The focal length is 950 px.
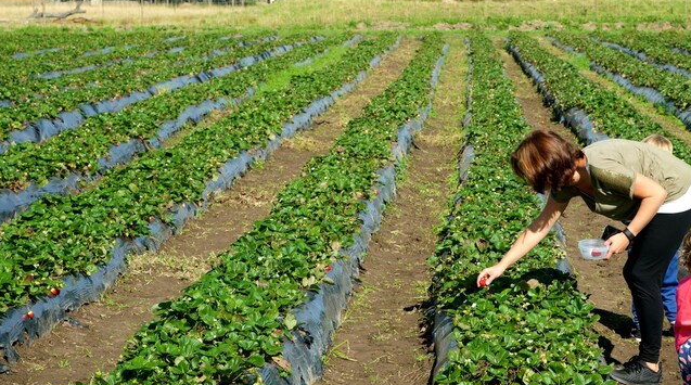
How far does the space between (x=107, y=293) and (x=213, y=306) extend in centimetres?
275

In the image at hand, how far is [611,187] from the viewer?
589cm

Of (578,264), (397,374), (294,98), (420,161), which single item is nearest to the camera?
(397,374)

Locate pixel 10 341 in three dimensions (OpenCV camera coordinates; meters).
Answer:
(-2.59, 1.15, 7.65)

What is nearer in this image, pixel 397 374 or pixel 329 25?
pixel 397 374

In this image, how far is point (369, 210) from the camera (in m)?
11.0

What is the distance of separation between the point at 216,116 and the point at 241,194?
6.84 metres

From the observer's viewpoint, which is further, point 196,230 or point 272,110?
point 272,110

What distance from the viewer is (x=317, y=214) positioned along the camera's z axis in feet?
31.0

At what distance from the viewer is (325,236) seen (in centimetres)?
885

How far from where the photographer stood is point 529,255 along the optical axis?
7685 millimetres

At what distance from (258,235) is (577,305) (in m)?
3.21

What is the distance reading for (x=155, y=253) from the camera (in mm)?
10431

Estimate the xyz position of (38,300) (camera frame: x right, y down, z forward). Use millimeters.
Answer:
(-2554, 903, 8211)

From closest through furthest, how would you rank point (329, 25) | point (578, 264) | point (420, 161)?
point (578, 264), point (420, 161), point (329, 25)

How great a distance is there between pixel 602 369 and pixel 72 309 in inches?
197

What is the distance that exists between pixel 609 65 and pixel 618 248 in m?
22.3

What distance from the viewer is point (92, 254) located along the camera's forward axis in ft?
29.9

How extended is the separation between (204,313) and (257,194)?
6.66 m

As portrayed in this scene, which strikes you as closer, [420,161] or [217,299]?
[217,299]

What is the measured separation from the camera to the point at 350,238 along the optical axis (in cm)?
920

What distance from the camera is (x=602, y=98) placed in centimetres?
1796

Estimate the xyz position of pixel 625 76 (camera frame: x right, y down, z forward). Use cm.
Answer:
(735, -305, 2448)
